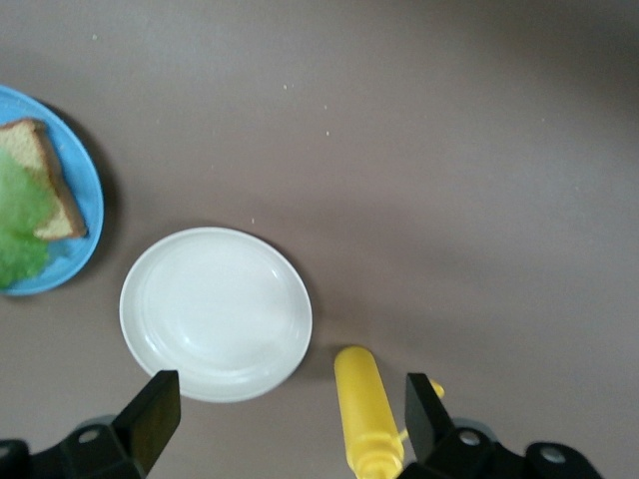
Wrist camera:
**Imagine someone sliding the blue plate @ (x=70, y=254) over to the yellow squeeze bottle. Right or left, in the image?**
Right

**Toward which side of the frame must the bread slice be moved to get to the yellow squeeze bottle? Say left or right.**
Right

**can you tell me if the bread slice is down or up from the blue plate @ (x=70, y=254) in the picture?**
Up

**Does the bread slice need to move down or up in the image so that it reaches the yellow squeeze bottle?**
Down

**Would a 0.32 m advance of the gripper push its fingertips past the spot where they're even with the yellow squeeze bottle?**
Yes

